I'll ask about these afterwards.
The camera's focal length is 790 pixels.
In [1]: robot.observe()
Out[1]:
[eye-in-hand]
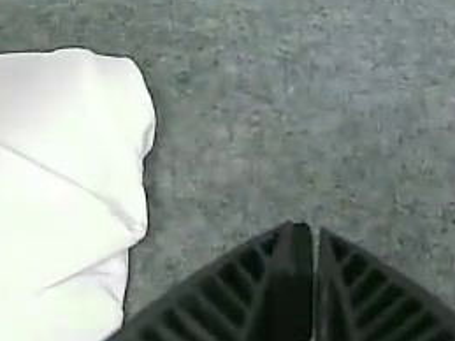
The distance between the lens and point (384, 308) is 113 mm.
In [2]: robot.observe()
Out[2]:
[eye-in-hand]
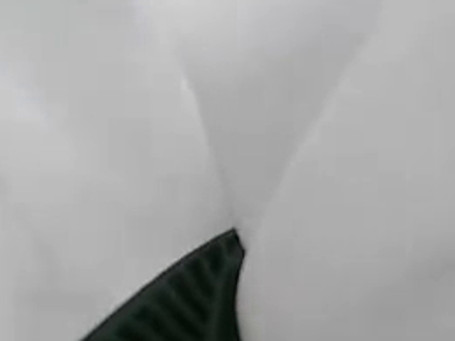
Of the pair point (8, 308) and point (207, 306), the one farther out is point (8, 308).
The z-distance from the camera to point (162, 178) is 149 mm.
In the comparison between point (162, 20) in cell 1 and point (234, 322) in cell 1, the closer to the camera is point (234, 322) in cell 1.
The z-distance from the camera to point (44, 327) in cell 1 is 332 mm.
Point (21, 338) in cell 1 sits 330 mm from the camera.
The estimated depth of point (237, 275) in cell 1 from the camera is 124 mm.
